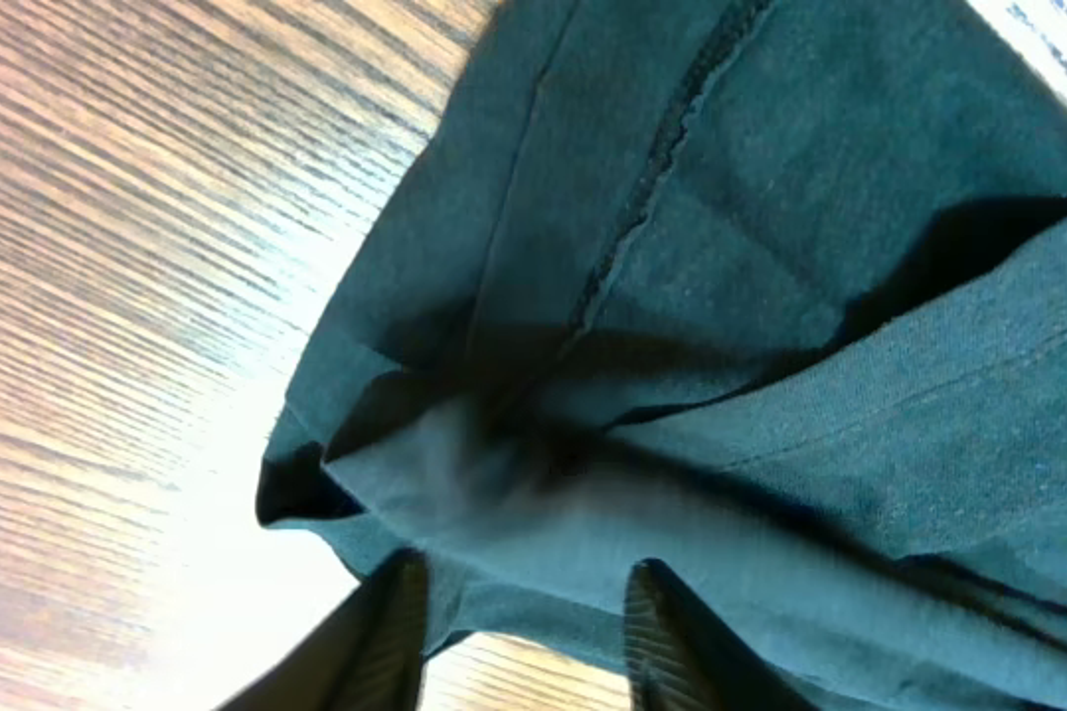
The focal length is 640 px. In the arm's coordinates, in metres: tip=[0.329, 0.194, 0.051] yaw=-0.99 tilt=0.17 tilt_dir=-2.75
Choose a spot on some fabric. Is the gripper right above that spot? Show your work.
Fabric: at (738, 328)
Where the gripper would land: (536, 370)
Error right in the picture ≈ 0.041 m
Error up in the picture ≈ 0.013 m
Picture right, in the arm's axes = (cos(yaw), sin(yaw)) = (cos(-0.99), sin(-0.99)) = (0.549, -0.836)
Picture up, in the arm's axes = (-sin(yaw), cos(yaw)) = (0.836, 0.549)
Move = error right × picture right + error up × picture up = 0.041 × (0.549, -0.836) + 0.013 × (0.836, 0.549) = (0.033, -0.027) m
Target = tip + move = (0.329, 0.194) + (0.033, -0.027) = (0.362, 0.167) m
Length of the move = √(0.033² + (-0.027)²) = 0.043 m
Lined up (within 0.02 m)? 0.043 ≥ 0.02, so no
